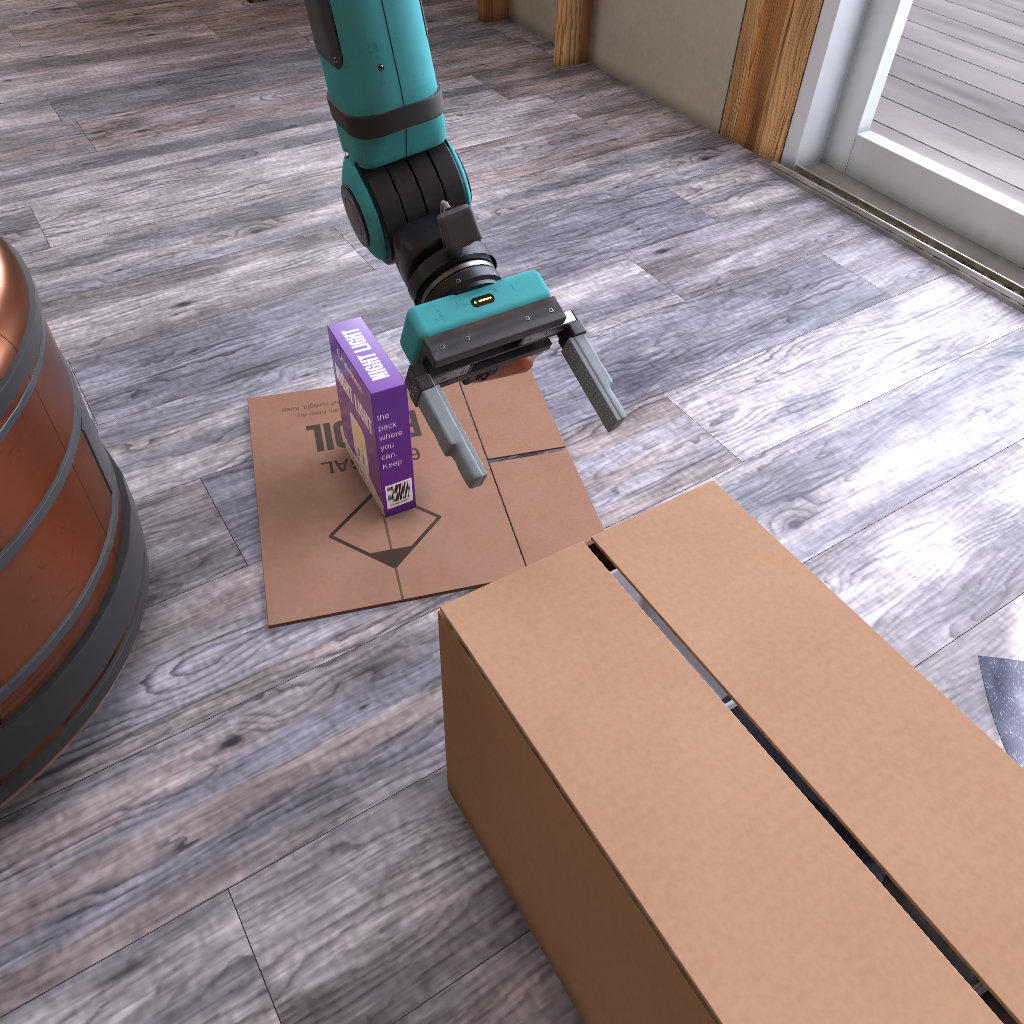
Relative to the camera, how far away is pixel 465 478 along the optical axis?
580 mm

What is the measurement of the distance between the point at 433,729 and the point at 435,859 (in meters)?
0.139

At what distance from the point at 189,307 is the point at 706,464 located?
90.8 centimetres

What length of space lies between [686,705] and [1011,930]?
220mm

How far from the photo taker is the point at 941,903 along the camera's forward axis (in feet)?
1.608

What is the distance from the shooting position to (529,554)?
107.3 cm

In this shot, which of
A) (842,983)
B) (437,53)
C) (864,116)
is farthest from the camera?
(437,53)

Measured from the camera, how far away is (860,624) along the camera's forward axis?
0.625 metres

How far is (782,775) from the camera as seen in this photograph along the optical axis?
21.31 inches

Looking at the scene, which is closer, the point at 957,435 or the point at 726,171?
the point at 957,435

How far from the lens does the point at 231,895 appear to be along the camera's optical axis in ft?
2.570

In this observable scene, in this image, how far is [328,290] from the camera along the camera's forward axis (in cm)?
147.9

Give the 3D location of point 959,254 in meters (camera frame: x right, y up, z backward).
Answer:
(0.854, 0.491, -1.592)

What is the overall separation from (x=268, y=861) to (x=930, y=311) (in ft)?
4.554

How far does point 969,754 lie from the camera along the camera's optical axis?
556mm

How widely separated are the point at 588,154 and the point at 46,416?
1.489 metres

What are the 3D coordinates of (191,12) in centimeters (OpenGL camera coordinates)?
(-94.0, 146.4, -244.6)

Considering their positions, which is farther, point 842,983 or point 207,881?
point 207,881

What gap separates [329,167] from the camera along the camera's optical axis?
1.801 meters

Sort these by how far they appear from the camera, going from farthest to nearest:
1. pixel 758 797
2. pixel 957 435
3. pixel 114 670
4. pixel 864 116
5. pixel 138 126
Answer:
1. pixel 138 126
2. pixel 864 116
3. pixel 957 435
4. pixel 114 670
5. pixel 758 797

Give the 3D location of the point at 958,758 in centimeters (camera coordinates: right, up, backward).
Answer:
(29.6, -16.4, -55.3)

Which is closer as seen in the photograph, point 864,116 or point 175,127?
point 864,116

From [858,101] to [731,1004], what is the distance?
1809 millimetres
